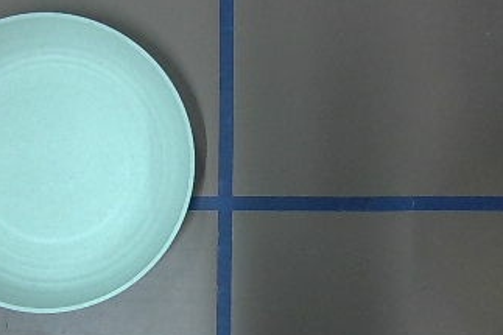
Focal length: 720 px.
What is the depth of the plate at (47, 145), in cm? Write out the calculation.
Real size ≈ 20.1 cm
Edge pixels: (45, 13), (45, 312)
Apparent size = 312 − 13 = 299 px
Depth = focal length × real size / apparent size = 720 × 20.1 / 299 = 48.4 cm
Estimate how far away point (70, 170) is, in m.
0.505
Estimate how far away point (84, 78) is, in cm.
50.6
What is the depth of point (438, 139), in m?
0.506
